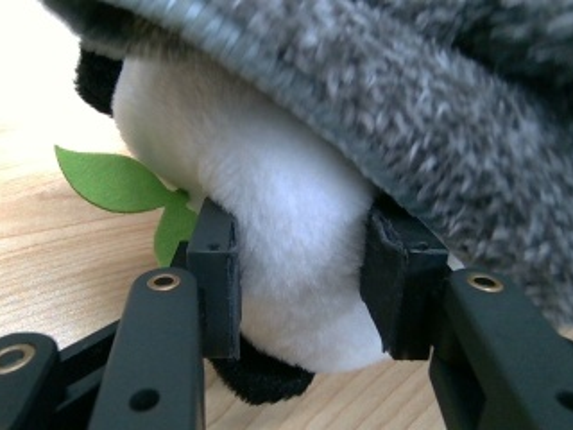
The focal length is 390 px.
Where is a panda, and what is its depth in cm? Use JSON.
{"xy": [296, 260], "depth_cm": 9.1}
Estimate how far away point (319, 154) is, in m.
0.089
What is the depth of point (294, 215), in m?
0.088
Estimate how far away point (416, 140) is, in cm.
8.7
